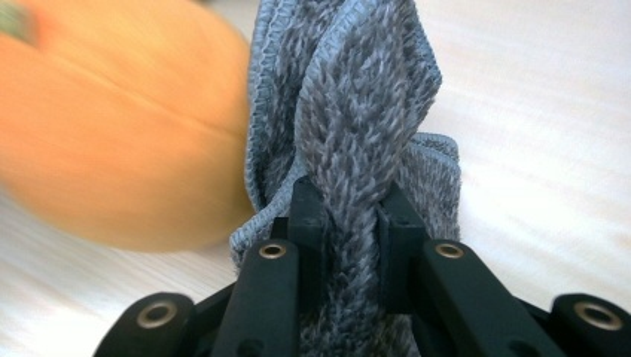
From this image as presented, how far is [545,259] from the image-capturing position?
0.537 ft

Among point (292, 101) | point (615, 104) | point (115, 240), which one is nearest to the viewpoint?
point (292, 101)

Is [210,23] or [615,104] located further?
[615,104]

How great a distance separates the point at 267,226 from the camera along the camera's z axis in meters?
0.092

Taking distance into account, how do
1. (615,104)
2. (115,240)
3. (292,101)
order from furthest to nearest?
(615,104), (115,240), (292,101)

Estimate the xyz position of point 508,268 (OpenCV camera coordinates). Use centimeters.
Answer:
(9.8, 4.6, 16.3)

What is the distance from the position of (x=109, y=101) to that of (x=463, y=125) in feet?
0.601

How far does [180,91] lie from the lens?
0.112 metres

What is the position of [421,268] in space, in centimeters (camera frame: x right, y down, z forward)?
(2.3, 2.0, 7.0)

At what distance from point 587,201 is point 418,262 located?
162 mm

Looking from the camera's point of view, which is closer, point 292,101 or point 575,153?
point 292,101

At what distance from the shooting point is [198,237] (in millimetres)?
127

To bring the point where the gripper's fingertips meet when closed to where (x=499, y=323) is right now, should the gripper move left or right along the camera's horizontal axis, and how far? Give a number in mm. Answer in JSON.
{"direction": "right", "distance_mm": 20}

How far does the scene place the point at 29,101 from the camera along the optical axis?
0.095 m

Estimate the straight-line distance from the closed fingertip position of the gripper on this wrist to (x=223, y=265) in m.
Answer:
0.092

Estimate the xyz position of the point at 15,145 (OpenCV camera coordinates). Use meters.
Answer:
(-0.090, -0.010, 0.096)

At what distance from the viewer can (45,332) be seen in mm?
164

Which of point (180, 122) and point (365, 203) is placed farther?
point (180, 122)

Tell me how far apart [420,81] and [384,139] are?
0.024 metres

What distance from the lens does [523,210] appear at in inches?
6.87

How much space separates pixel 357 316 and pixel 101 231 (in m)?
0.099

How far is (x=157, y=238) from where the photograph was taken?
0.424 ft

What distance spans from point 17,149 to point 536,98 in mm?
256

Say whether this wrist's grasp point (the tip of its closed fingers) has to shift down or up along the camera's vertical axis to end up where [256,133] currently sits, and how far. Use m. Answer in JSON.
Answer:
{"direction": "up", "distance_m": 0.020}

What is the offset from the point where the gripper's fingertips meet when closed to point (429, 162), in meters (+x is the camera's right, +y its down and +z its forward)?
(0.035, -0.012, 0.011)

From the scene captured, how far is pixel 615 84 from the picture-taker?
20.3 cm

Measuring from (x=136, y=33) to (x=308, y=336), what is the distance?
107mm
